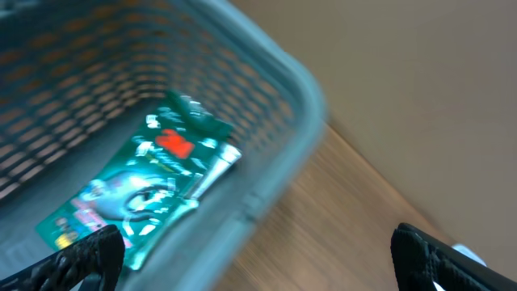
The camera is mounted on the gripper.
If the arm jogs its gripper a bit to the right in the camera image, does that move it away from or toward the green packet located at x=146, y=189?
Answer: Away from.
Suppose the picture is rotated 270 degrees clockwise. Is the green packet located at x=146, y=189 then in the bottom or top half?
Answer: Bottom.
